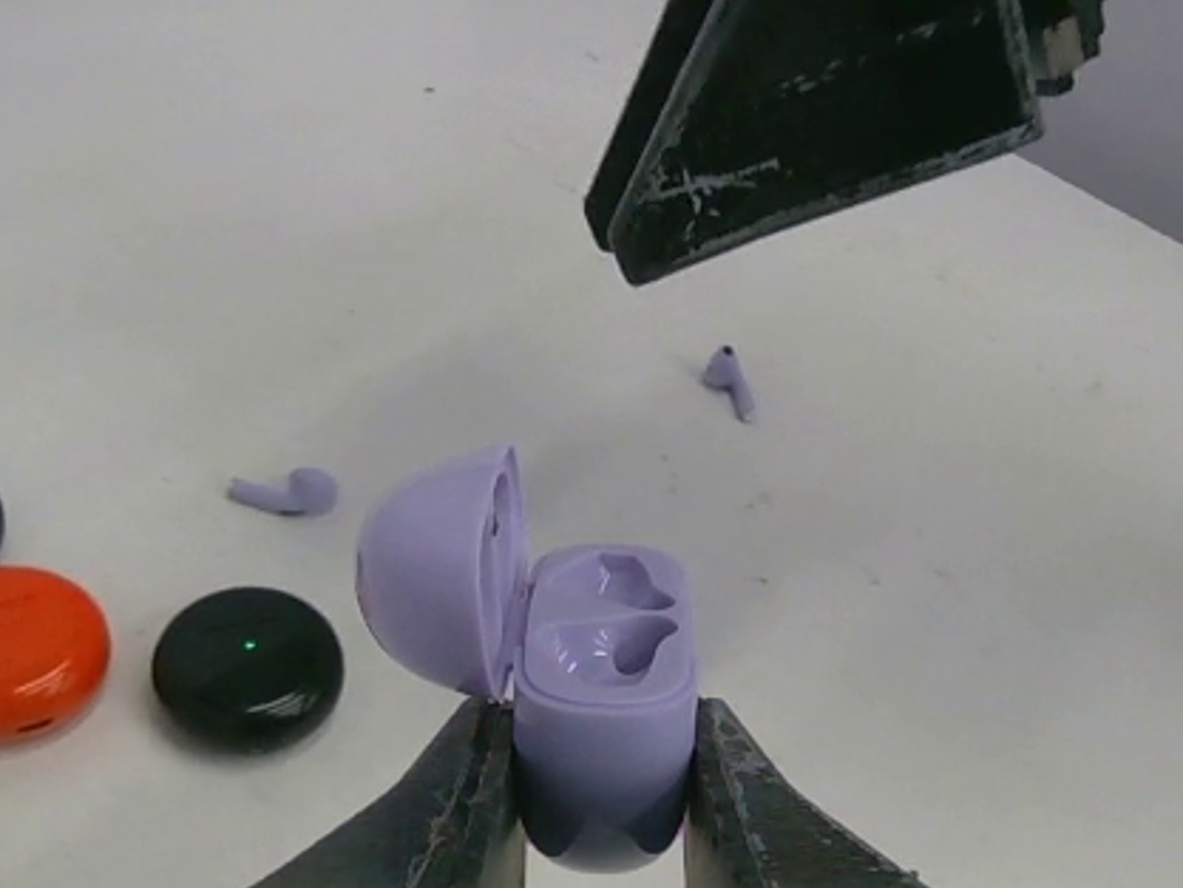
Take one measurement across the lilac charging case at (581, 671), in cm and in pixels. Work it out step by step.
True span ≈ 4.7 cm
Edge pixels: (427, 472), (683, 801)
Apparent span = √((683 − 427)² + (801 − 472)²) = 417 px
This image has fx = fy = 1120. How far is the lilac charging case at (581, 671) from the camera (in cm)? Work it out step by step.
Distance = focal length × true span / apparent span = 1120 × 4.7 / 417 = 12.6 cm
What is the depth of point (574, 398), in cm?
41.9
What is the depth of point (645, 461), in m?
0.41
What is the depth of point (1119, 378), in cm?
52.2
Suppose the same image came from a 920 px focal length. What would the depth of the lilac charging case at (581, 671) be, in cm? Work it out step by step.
Distance = focal length × true span / apparent span = 920 × 4.7 / 417 = 10.4 cm
